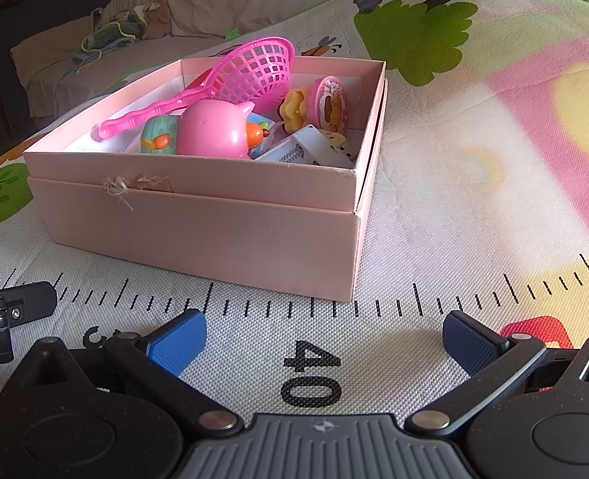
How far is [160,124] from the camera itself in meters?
0.180

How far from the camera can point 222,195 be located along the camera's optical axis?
0.142 m

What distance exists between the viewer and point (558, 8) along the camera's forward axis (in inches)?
10.11

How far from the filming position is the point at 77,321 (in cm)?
16.1

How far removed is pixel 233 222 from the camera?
148 mm

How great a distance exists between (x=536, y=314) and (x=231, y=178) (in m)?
0.149

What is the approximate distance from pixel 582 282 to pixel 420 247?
0.093 m

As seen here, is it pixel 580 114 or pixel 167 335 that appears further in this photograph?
pixel 580 114

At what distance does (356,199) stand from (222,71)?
166 mm

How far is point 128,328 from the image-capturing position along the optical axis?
15.8 centimetres

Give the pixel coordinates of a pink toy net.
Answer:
(241,79)

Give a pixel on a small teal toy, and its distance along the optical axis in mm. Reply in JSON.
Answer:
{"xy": [156, 138], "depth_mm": 177}

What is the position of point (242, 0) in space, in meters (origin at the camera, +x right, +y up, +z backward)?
(-0.220, 0.912, -1.166)

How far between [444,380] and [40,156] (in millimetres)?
227

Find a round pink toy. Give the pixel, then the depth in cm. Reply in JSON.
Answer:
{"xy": [215, 130], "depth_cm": 17.5}

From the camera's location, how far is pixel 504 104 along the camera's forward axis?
0.239 metres

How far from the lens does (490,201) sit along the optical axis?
0.202m

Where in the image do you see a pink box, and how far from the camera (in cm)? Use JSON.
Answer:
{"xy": [203, 225], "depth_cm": 15.4}

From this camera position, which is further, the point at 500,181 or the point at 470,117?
the point at 470,117

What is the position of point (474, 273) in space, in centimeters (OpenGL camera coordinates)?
(9.1, -1.8, -16.8)

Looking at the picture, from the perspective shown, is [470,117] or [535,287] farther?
[470,117]
